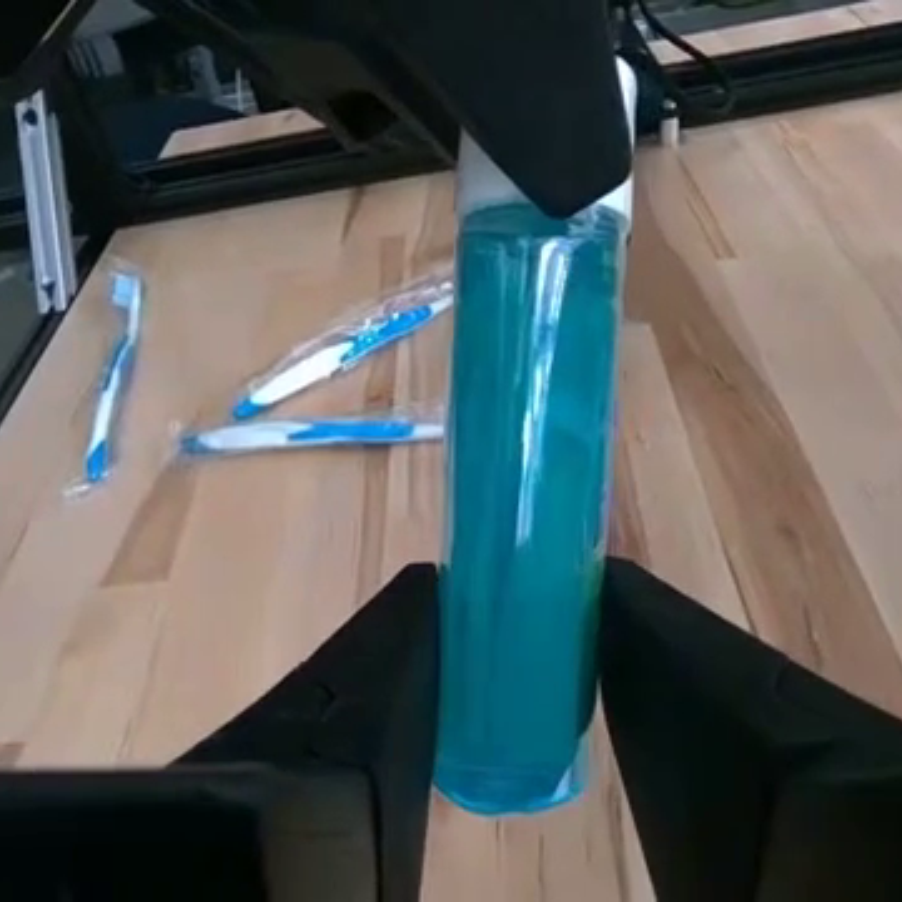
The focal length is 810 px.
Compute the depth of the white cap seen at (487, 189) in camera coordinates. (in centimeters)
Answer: 9.4 cm
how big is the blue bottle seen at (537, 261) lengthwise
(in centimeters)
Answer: 6.7 cm
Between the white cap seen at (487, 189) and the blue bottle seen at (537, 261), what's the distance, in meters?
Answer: 0.011 m
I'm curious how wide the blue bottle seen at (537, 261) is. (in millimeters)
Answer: 19 mm
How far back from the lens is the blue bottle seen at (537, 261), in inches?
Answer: 3.6 in
